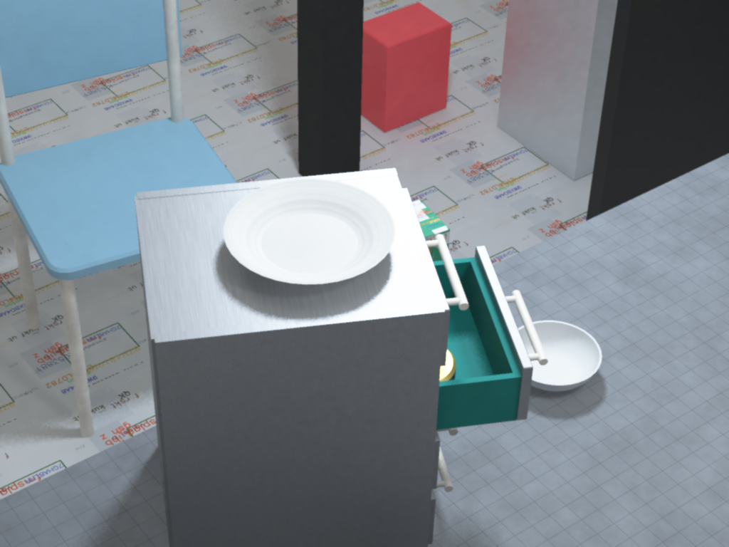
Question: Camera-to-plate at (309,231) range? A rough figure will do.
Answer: 1.7 m from the camera.

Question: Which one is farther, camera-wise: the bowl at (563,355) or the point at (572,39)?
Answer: It's the point at (572,39).

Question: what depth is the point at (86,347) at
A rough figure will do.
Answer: About 3.4 m.

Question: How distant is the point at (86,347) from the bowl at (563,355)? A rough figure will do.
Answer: It comes to 1.5 m.

